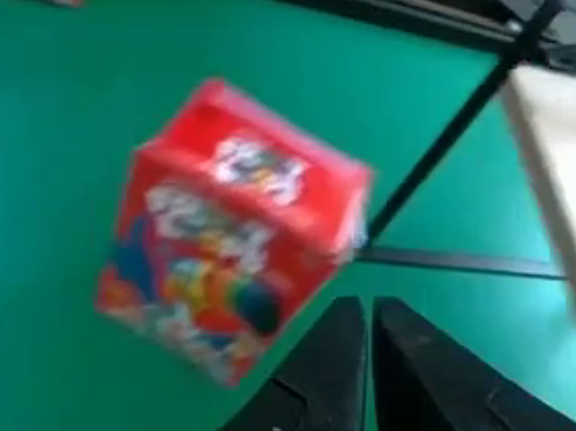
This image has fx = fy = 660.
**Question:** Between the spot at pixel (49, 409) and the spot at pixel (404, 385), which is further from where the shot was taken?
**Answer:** The spot at pixel (49, 409)

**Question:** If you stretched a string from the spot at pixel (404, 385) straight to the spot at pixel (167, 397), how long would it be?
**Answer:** 0.224 m

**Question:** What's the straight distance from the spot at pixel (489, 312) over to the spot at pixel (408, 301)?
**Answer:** 0.053 m

